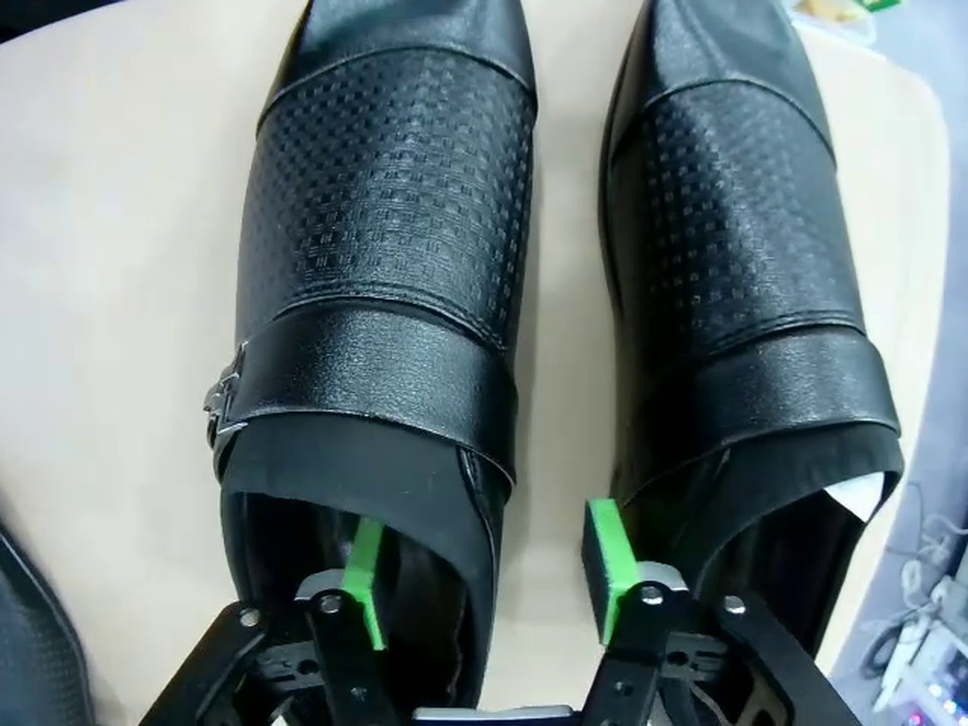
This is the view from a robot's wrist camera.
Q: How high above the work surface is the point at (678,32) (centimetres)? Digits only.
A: 3.2
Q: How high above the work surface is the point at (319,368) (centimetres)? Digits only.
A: 8.5
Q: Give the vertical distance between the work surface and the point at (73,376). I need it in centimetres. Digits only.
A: 0.0
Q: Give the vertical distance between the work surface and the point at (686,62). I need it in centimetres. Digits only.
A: 3.5
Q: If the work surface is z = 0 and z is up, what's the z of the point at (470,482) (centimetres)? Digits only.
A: 8.9
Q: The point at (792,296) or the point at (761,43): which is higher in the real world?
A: point at (792,296)
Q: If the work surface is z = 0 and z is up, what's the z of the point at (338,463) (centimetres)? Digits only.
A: 9.7
